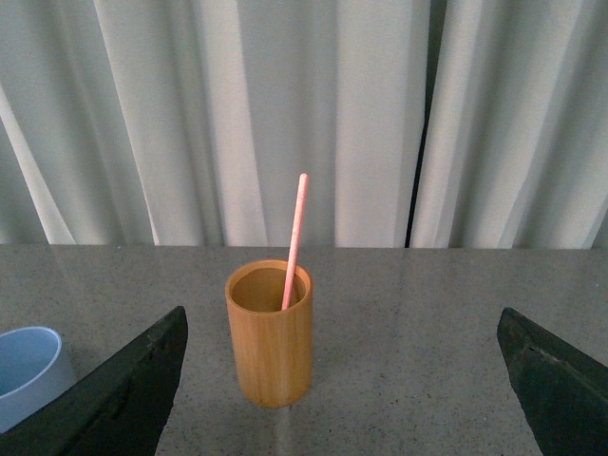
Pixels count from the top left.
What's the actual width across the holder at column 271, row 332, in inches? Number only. 3.0
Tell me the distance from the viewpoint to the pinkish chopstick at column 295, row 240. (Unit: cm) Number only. 36.9
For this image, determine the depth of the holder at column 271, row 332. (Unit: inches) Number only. 12.9
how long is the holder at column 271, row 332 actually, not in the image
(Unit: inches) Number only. 5.7
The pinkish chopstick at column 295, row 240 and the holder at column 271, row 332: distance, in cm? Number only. 9.2
